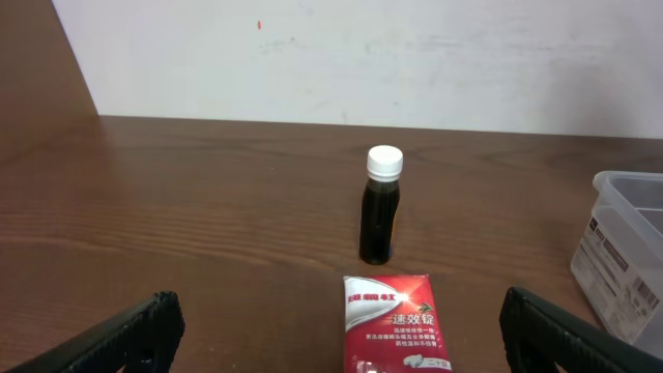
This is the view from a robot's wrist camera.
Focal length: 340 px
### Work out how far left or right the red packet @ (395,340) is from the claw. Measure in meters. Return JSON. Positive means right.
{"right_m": 0.041}

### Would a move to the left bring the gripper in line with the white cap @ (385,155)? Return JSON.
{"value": false}

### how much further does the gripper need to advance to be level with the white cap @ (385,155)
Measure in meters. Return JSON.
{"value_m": 0.192}

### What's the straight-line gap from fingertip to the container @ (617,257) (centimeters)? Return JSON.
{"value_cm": 28.7}

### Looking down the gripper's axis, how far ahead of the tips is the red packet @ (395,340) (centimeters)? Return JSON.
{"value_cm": 8.5}

